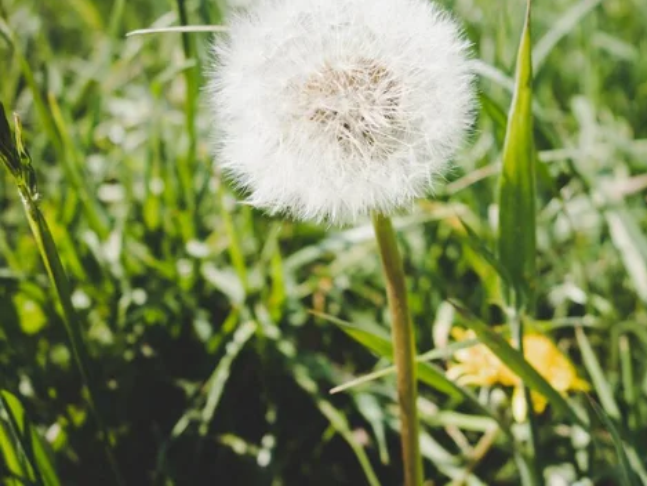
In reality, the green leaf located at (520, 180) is 0.6 cm wide.
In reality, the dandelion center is 2.0 cm wide.
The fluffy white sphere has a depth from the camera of 20.4 cm.
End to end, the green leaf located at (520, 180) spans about 5.8 cm.
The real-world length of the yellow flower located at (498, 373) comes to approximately 3.2 cm.
